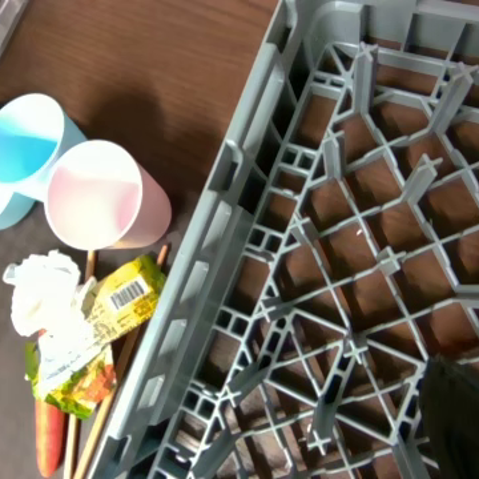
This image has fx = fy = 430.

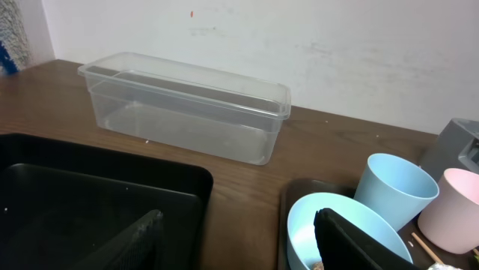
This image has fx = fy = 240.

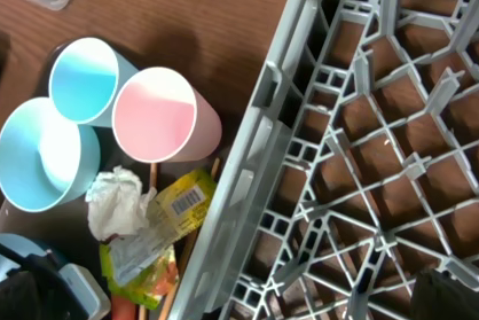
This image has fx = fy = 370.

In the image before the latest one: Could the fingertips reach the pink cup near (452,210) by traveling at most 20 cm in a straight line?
No
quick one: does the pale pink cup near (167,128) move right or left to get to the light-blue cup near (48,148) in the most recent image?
Left
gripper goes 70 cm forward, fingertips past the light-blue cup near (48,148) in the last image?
Yes
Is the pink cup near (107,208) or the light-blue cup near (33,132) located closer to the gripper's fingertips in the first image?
The pink cup
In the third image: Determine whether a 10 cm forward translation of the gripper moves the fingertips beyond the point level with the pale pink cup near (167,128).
No
